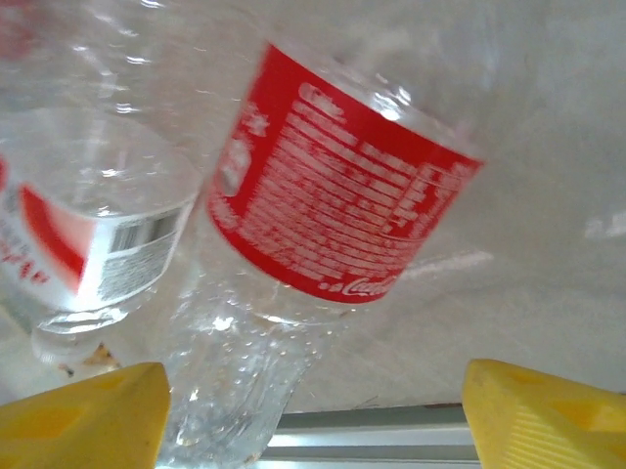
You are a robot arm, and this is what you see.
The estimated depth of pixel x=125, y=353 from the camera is 24 centimeters.
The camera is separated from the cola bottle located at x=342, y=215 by 8 centimeters.
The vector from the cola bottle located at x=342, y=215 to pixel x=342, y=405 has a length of 13 centimeters.
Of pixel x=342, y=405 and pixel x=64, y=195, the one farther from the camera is pixel x=342, y=405.
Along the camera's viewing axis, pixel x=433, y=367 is 15 centimeters out.
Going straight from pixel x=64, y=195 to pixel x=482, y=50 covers 13 centimeters.
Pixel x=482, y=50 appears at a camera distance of 11 centimeters.
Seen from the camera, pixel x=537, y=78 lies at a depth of 10 centimeters.
